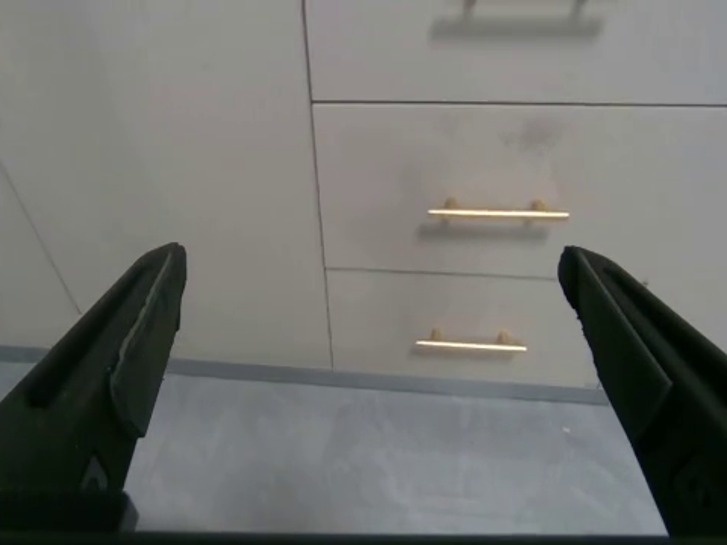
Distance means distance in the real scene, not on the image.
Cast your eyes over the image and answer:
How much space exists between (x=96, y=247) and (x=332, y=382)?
0.442 m

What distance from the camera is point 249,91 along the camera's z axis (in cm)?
52.8

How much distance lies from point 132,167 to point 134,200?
53 millimetres

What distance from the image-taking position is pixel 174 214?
0.648 metres

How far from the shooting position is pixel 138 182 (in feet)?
2.023

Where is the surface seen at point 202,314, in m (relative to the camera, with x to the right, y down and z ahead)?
(-0.260, 0.067, 0.785)

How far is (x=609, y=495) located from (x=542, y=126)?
522 mm

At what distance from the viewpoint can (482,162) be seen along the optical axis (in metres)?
0.573

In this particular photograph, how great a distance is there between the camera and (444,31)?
0.478 metres

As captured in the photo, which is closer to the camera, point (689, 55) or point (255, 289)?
point (689, 55)

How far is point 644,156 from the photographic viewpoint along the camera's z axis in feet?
1.839

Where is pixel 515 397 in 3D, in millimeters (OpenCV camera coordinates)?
(259, 214, 861)

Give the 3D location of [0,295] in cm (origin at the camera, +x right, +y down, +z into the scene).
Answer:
(-59.9, 3.9, 78.3)

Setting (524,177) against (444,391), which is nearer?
(524,177)

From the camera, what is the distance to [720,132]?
1.771ft

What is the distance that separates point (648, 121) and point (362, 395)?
1.892 feet

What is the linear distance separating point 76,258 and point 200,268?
190mm

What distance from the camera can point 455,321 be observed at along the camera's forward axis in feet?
2.495

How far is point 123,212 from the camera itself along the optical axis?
25.63 inches

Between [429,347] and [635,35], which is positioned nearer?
[635,35]

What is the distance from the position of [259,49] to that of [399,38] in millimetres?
141
